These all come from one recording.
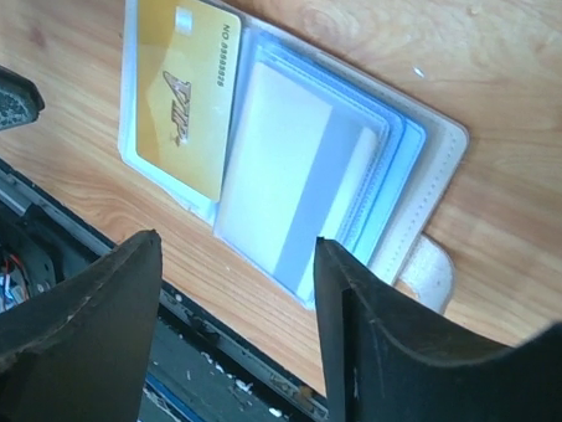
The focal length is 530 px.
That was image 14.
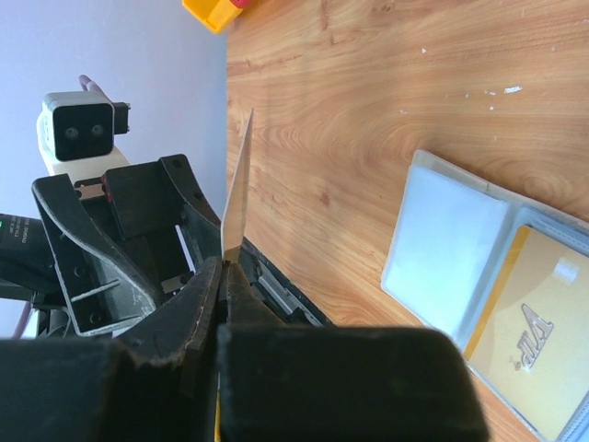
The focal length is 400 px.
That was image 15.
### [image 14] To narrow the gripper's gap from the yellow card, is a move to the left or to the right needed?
left

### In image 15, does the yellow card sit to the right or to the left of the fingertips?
right

